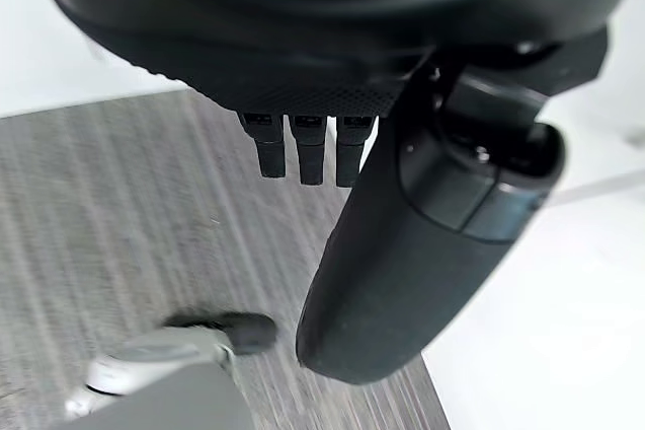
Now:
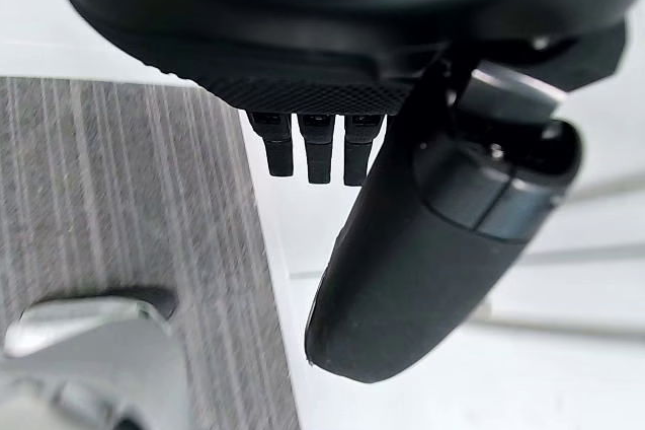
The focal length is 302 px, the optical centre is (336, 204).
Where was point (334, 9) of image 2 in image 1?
on the gripper
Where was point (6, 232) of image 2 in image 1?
[167, 231]
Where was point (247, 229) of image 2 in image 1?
hidden
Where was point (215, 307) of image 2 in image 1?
hidden
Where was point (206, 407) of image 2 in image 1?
hidden
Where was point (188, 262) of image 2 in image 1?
[309, 236]
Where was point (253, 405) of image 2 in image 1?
hidden
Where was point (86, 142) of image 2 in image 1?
[208, 145]
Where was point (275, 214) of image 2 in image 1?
hidden
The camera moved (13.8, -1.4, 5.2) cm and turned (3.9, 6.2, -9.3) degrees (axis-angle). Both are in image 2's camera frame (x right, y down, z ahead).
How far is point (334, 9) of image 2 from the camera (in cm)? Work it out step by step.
Match in image 1: it moves with the camera, so can't triangulate
Estimated depth ≈ 4.3 cm
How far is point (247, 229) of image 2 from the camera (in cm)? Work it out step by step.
Match in image 1: hidden, so can't triangulate
Estimated depth ≈ 62.3 cm
